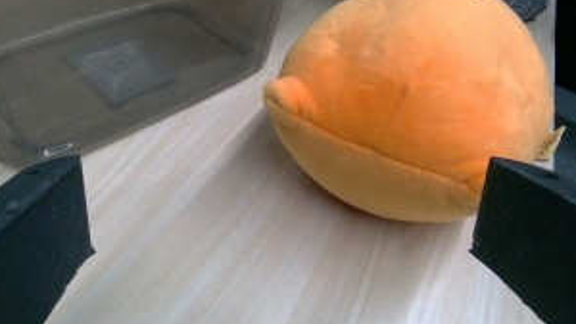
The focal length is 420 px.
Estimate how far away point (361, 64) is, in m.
0.172
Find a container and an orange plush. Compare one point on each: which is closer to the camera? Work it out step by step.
Container: at (89, 18), depth: about 18.4 cm
Orange plush: at (409, 94), depth: about 16.2 cm
Depths: 16.2 < 18.4
Answer: orange plush
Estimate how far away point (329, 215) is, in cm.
22.1
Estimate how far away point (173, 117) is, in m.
0.265
